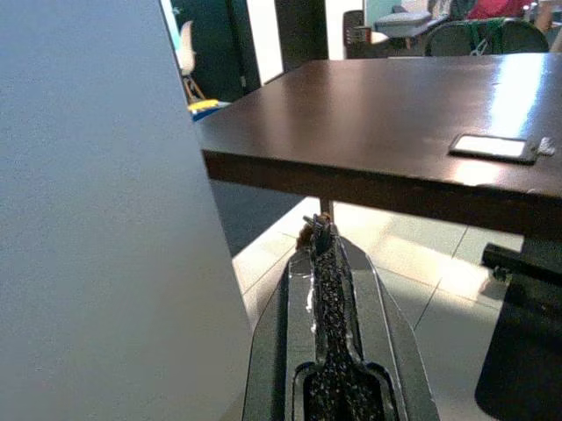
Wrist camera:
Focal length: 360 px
Query: In three-dimensional space, how far apart are pixel (x=95, y=263) and pixel (x=466, y=301)? I need it in cm. Tell me briefly.
Result: Roughly 102.3 cm in a straight line.
Query: Going by depth from the camera, is pixel (x=466, y=301) the nearer one relative to pixel (x=378, y=328)?
Result: no
Query: Looking at this photo, is pixel (x=44, y=362) or pixel (x=285, y=333) farther from where the picture was taken? Answer in a sentence.
Result: That would be pixel (x=44, y=362).
Query: Which is closer: pixel (x=321, y=296), pixel (x=140, y=147)? Answer in a sentence.
Result: Pretty sure it's pixel (x=321, y=296).
Query: Give me the range from the camera to pixel (x=95, y=263). I need it in cm. Answer in a sentence.
Result: I'd estimate 47.6 cm.
